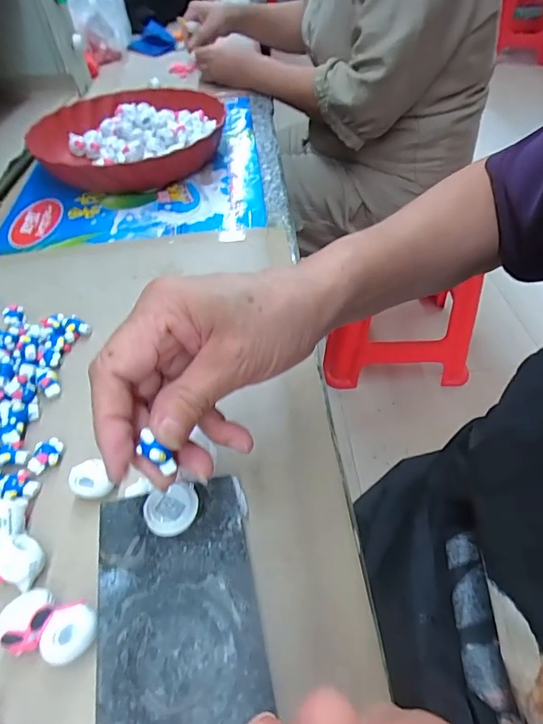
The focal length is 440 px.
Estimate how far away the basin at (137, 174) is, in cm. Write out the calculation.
Opposite edges: (24, 143), (225, 119)
Physical size ≈ 26.0 cm
Apparent size = √((225 - 24)² + (143 - 119)²) = 202 px
Distance = focal length · physical size / apparent size = 440 · 26.0 / 202 = 56.6 cm
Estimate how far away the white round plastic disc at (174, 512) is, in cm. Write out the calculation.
Opposite edges: (142, 509), (198, 509)
Physical size ≈ 3.0 cm
Apparent size = 198 - 142 = 56 px
Distance = focal length · physical size / apparent size = 440 · 3.0 / 56 = 23.6 cm
